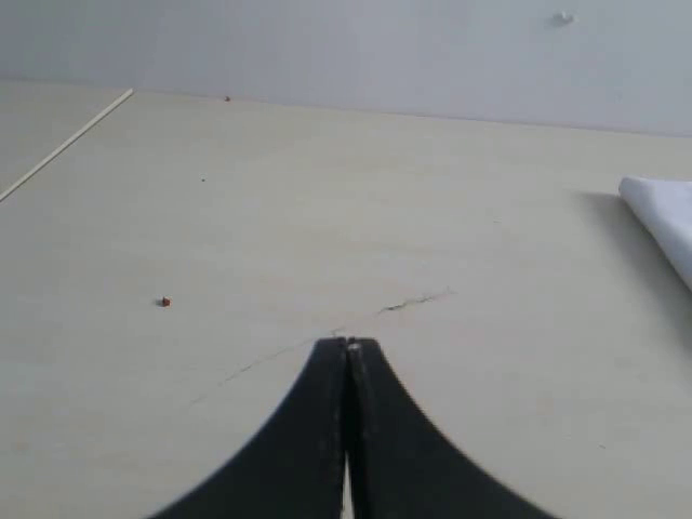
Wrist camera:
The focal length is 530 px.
Operator: Check if the tiny red crumb located at (163, 302) is closer to camera than the T-shirt located at (665, 216). Answer in JSON.
Robot: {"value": true}
Operator: Check if pixel (633, 176) is closer to camera than pixel (644, 134). Answer in JSON.
Robot: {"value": true}
Operator: Check if pixel (424, 251) is closer to camera than pixel (171, 24). Answer in JSON.
Robot: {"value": true}
Operator: Check if pixel (176, 85) is closer to camera than pixel (473, 313). Answer in JSON.
Robot: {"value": false}
Operator: Estimate depth: pixel (523, 146). Give it in centimetres. Answer in JSON.
Robot: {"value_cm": 61.1}
Operator: Calculate the distance from the T-shirt located at (665, 216) to the tiny red crumb located at (163, 302). Give it in centimetres. Answer in JSON.
Robot: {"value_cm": 41.0}
